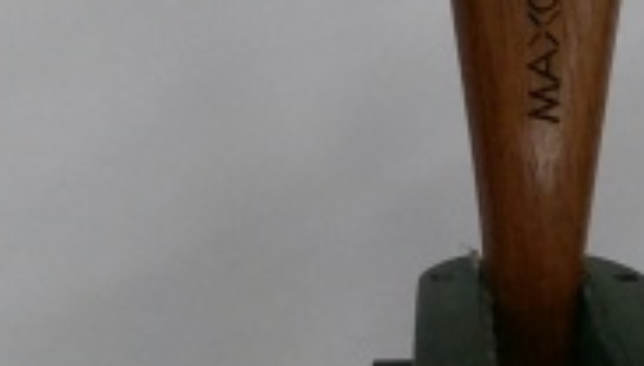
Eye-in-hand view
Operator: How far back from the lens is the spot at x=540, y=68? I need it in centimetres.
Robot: Somewhere near 8.5 cm.
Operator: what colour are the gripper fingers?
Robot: dark grey-green
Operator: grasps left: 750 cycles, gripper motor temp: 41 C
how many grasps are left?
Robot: 750 cycles
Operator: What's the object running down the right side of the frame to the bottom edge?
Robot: It's a tapered wooden piece, probably a handle, with dark printed lettering on it.
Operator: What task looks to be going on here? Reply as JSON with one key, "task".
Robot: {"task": "gripping or holding a wooden-handled item"}
